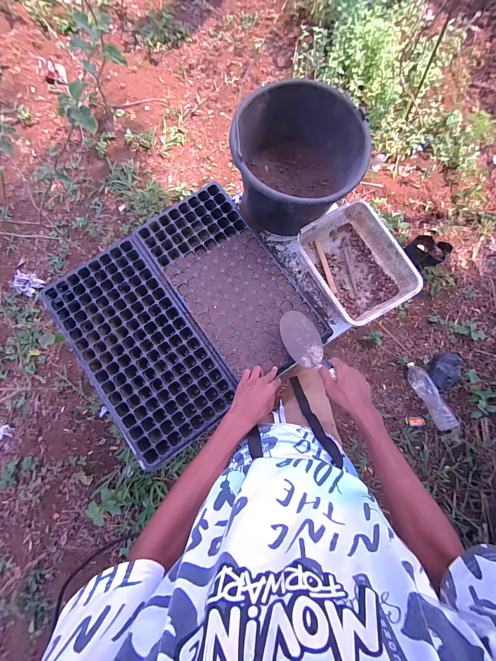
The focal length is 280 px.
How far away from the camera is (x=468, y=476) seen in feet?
4.095

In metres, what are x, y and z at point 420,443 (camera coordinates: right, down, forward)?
(0.802, 0.523, 1.303)

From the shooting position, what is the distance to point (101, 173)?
5.118ft

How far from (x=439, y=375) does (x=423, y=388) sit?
0.321 feet

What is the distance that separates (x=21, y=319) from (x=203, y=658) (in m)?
1.857

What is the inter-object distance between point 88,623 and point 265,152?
0.932 meters

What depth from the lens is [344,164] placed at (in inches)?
26.45

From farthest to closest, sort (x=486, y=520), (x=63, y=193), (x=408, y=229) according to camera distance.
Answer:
(x=63, y=193) > (x=408, y=229) > (x=486, y=520)

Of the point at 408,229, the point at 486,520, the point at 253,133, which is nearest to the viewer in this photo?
the point at 253,133

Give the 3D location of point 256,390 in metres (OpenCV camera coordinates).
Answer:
(0.018, 0.119, 0.562)

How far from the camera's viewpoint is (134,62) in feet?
5.370

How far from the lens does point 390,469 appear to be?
435mm

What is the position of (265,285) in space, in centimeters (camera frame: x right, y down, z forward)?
(4.6, -11.8, 71.7)

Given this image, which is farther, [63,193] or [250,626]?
[63,193]

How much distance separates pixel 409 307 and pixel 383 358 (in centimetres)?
30.2

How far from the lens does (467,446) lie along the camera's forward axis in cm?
127.6

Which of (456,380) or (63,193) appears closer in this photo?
(456,380)

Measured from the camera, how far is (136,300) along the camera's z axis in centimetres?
71.3

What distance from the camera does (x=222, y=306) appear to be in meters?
0.708

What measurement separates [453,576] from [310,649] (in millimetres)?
216

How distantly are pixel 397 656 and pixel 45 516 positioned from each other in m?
1.652

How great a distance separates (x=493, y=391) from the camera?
4.273 ft
